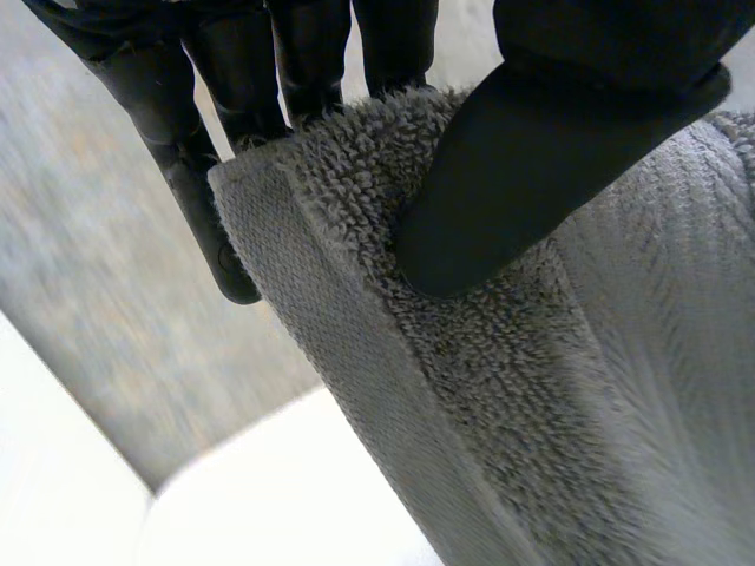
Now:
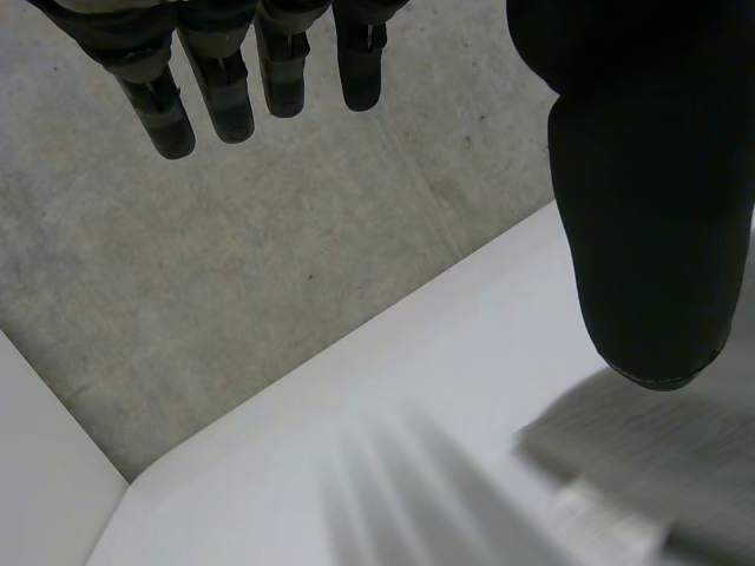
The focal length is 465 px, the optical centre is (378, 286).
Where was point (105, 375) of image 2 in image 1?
[130, 385]
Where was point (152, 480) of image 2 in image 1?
[180, 495]
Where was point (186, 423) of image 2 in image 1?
[211, 434]
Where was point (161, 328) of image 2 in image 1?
[189, 340]
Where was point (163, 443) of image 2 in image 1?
[187, 453]
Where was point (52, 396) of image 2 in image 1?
[77, 407]
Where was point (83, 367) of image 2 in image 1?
[108, 376]
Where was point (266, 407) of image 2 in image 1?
[297, 428]
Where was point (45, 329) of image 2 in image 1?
[69, 337]
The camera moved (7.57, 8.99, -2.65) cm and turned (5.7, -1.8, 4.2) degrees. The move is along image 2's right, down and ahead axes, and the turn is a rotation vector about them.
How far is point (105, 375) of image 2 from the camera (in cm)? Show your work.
Match in image 1: (130, 385)
Lens distortion: small
With the camera's turn undone = (130, 385) rotated by (-5.7, 1.8, -4.2) degrees = (151, 450)
Parallax in y = 450 - 375 = 75 px
Pixels from centre = 450 - 286 = 164 px
Depth = (focal length × move down - pixels from centre × move ahead) / parallax = (465 × 8.99 - 164 × (-2.65)) / 75 = (4180.35 - (-434.6)) / 75 = 4614.95 / 75 = 61.5 cm
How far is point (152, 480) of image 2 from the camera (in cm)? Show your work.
Match in image 1: (180, 495)
Lens distortion: small
With the camera's turn undone = (180, 495) rotated by (-5.7, 1.8, -4.2) degrees = (205, 565)
Parallax in y = 565 - 480 = 85 px
Pixels from centre = 565 - 286 = 279 px
Depth = (focal length × move down - pixels from centre × move ahead) / parallax = (465 × 8.99 - 279 × (-2.65)) / 85 = (4180.35 - (-739.35)) / 85 = 4919.7 / 85 = 57.9 cm
